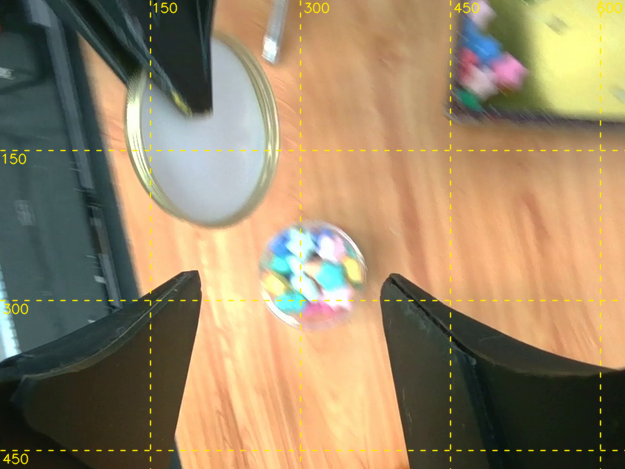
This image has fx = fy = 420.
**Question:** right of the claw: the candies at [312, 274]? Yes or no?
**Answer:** Yes.

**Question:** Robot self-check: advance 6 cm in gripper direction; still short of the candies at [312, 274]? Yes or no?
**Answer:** Yes.

